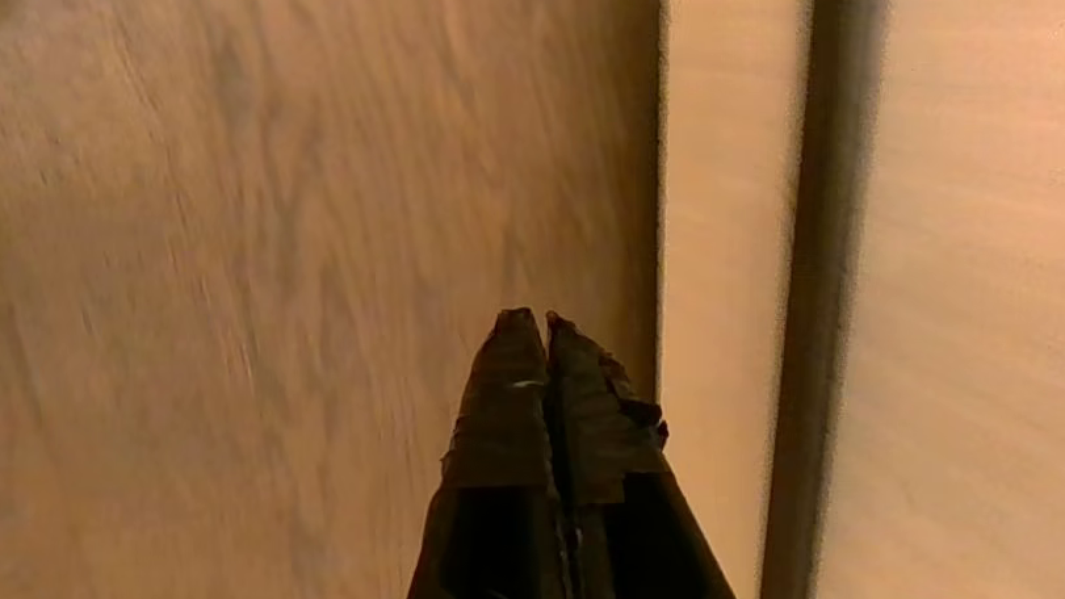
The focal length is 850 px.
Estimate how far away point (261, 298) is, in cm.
52.3
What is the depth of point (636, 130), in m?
0.54
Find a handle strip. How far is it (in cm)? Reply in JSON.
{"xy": [806, 308], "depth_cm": 30.7}
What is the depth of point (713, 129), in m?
0.38
